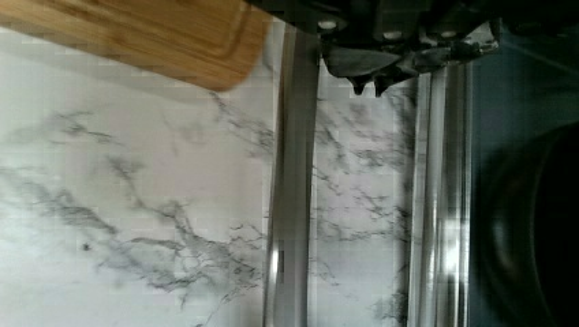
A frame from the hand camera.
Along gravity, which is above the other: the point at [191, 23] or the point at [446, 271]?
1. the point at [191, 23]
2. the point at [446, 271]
2
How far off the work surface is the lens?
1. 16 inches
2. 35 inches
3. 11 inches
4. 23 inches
3
